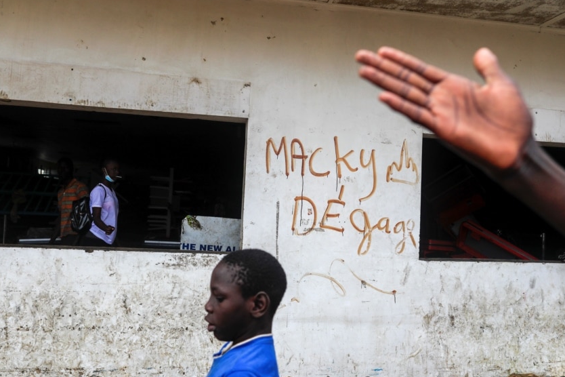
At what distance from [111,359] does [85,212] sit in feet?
4.36

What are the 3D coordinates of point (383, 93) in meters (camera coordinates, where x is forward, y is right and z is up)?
(1.00, 0.21, 0.20)

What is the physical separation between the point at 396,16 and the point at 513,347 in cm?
331

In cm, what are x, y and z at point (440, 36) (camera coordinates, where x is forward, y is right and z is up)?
(461, 150, 144)

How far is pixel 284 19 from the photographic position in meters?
4.32

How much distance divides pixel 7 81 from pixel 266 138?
6.97 ft

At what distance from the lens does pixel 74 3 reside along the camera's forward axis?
4.04 meters

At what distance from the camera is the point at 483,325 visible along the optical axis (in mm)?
4530

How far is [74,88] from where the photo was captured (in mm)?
3971

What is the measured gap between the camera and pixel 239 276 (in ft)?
5.35

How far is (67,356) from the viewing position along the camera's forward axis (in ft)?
12.9

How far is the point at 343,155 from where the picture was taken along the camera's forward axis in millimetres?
4333

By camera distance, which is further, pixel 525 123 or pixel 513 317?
pixel 513 317

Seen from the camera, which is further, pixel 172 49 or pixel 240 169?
pixel 240 169

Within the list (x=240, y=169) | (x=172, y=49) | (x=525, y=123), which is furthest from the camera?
(x=240, y=169)

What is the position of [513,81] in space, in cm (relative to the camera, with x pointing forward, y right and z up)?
(95, 45, 21)

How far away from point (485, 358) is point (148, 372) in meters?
3.04

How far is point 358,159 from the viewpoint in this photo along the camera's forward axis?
14.3 ft

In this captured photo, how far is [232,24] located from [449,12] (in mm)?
2029

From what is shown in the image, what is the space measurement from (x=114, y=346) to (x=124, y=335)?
0.12 meters

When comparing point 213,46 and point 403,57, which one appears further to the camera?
point 213,46

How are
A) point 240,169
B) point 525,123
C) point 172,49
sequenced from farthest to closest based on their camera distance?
point 240,169
point 172,49
point 525,123

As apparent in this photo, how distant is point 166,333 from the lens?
4.06m
